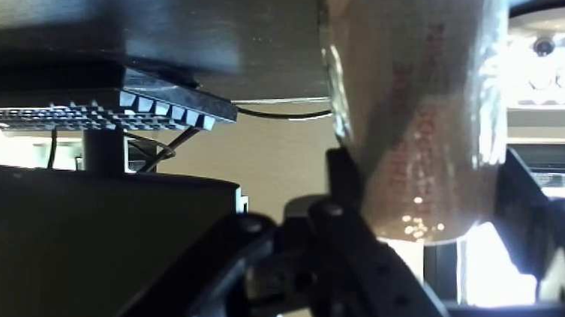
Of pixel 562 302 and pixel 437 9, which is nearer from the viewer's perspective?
pixel 562 302

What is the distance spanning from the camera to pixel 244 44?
331mm

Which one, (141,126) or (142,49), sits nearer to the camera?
(142,49)

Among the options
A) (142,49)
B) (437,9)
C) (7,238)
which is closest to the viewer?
(437,9)

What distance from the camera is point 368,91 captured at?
146 millimetres

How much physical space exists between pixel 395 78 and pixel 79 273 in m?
0.501

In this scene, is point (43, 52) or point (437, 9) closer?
point (437, 9)

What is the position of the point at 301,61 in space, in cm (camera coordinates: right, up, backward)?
(1.4, 7.1, -39.4)

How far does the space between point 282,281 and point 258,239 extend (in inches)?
0.82

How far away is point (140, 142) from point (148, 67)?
33.7cm

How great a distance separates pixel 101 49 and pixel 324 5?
24.5 cm

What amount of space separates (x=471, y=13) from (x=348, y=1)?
3.1cm

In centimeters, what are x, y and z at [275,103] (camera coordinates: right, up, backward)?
(-0.8, 7.5, -74.9)

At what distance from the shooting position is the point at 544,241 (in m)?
0.126

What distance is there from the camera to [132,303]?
3.87 inches

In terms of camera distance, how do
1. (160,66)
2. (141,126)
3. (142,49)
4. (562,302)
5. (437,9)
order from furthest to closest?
(141,126)
(160,66)
(142,49)
(437,9)
(562,302)

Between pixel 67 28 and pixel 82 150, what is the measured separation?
40.9cm

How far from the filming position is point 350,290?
0.093 meters

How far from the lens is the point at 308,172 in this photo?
840mm

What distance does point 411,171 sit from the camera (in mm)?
148

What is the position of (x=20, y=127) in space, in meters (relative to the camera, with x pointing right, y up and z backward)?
(-0.290, 0.036, -0.636)

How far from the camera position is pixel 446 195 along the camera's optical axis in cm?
14.8

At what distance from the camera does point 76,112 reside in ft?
1.542
